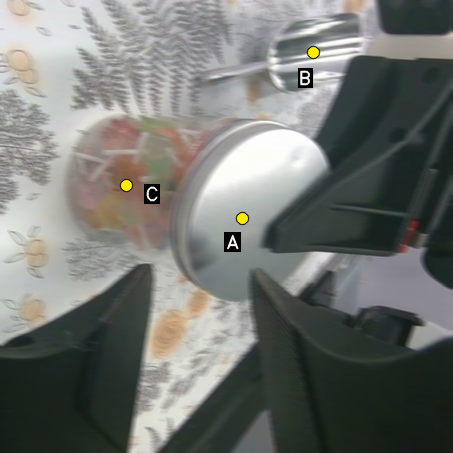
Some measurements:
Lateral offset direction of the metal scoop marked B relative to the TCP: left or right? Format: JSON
{"value": "right"}
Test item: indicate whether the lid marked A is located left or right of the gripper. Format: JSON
{"value": "right"}
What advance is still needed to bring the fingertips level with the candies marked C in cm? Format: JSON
{"value_cm": 5.4}
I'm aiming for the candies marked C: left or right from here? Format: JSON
{"value": "left"}
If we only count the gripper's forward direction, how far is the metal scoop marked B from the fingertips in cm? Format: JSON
{"value_cm": 24.4}
